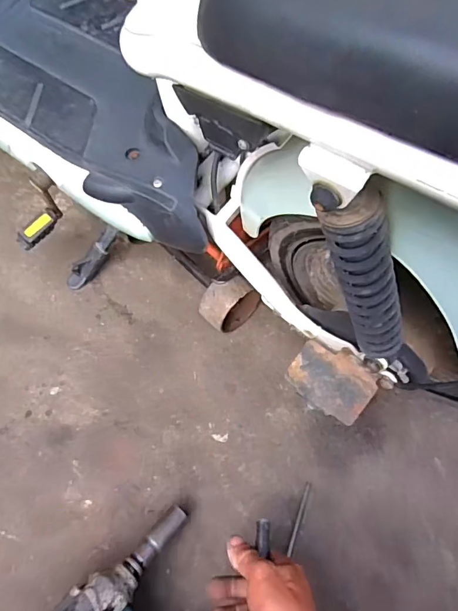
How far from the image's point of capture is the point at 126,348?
69.1 centimetres

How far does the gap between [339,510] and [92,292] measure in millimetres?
493

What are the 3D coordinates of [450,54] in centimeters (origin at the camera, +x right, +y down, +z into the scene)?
(8.7, -9.8, 17.6)

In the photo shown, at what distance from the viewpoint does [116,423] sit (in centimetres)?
61.7

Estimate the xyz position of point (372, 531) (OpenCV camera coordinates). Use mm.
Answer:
(181, 284, 564)

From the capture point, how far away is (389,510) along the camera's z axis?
0.58 metres

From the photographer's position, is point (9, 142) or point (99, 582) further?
point (9, 142)

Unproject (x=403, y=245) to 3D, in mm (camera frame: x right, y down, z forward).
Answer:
(126, -44, 325)

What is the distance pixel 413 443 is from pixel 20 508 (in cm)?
52.7

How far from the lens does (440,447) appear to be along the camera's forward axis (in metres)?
0.63

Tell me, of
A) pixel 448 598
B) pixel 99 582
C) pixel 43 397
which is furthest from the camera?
pixel 43 397

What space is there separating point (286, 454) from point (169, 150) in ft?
1.36

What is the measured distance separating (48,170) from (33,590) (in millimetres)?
495

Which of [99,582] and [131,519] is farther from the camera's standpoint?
[131,519]

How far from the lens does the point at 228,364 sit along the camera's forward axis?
679 millimetres

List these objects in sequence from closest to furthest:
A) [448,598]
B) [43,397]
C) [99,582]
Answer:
[99,582], [448,598], [43,397]

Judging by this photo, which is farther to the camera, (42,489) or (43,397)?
(43,397)

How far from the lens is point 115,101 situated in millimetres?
527

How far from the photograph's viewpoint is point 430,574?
53.9 cm

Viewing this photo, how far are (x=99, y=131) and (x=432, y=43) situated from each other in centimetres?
40.9

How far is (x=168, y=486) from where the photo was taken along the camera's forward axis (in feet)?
1.89

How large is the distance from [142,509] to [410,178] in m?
0.51

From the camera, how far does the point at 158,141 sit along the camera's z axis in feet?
1.56
